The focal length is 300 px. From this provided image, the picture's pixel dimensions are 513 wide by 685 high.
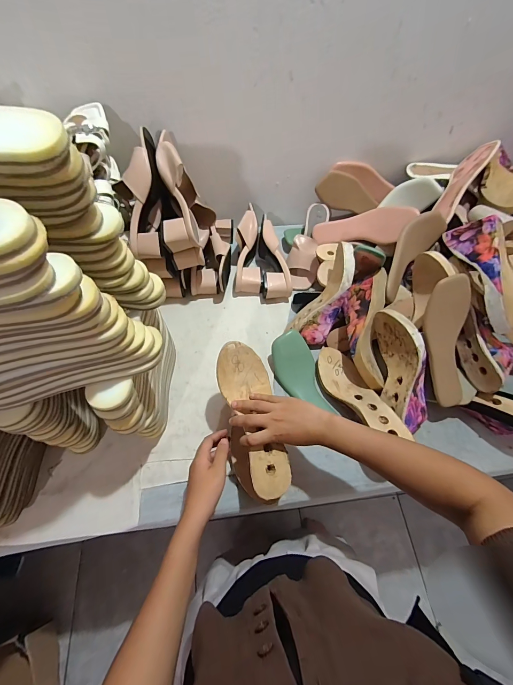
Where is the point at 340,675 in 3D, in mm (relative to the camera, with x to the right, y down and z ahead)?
(56, 220, 198)

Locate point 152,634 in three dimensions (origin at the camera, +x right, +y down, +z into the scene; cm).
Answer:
(-10.7, 29.9, 30.7)

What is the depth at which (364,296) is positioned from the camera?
58.1cm

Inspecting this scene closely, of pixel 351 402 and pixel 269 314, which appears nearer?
pixel 351 402

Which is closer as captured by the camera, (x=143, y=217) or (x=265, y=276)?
(x=143, y=217)

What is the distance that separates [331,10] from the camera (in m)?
0.49

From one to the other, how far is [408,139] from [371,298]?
41.2 cm

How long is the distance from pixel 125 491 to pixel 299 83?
80.4 cm

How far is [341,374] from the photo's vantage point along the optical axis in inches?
24.20

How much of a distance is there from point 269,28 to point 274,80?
69 millimetres

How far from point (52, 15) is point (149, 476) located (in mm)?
765

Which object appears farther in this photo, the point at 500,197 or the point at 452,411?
the point at 500,197

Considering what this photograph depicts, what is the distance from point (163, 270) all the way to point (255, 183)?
1.051 ft

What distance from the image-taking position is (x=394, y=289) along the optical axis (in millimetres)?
614

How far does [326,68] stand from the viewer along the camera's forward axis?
0.56 metres

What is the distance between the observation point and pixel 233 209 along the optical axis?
76.7 cm

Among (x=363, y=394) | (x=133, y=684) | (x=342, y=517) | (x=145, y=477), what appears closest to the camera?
(x=133, y=684)

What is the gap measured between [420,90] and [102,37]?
0.60 metres

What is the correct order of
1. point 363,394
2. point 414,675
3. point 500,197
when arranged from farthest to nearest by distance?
point 500,197
point 363,394
point 414,675

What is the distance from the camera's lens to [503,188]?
65.4 cm

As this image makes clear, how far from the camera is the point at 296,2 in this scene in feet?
1.56

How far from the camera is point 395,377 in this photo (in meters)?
0.57

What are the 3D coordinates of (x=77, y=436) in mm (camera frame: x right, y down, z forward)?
(-277, 145, 463)
